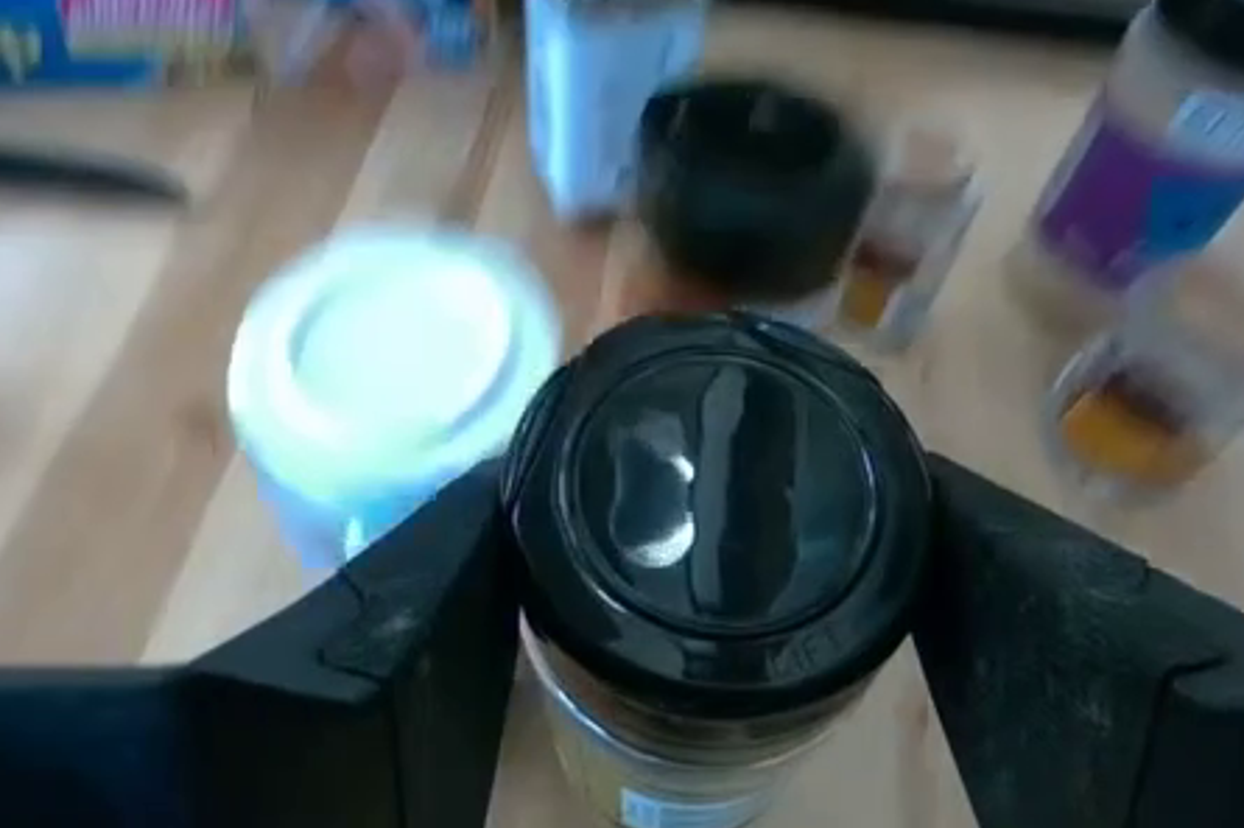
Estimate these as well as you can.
Operator: The black lid at (717, 490) or the white-lidded jar at (395, 356): which one is farther away from the camera?
Robot: The white-lidded jar
Operator: Any idea how wide the black lid at (717, 490) is (centimeters)?
Robot: 4.3 centimetres
